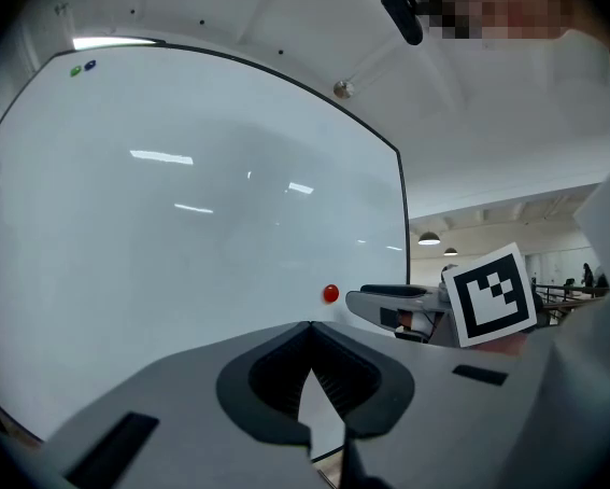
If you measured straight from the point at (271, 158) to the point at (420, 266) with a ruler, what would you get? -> 20.0 ft
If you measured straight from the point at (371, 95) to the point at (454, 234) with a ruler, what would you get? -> 14.8 ft
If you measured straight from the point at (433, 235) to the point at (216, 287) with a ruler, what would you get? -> 14.1 ft
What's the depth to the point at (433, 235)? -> 10.3 ft
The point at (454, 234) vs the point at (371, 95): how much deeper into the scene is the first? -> 7.2 ft
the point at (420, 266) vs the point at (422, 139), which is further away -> the point at (420, 266)
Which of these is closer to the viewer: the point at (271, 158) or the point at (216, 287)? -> the point at (216, 287)
